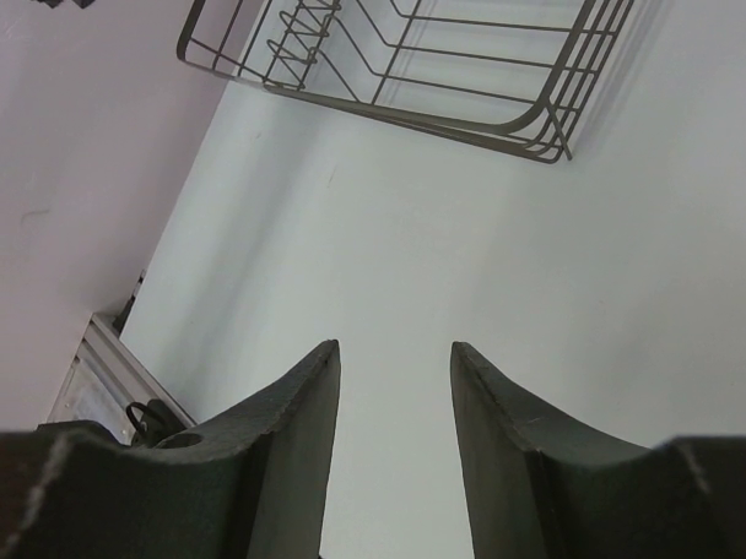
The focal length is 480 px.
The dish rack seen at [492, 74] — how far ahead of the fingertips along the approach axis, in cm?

32.5 cm more.

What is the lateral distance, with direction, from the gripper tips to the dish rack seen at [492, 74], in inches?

For the dish rack seen at [492, 74]: 3.2 in to the right.

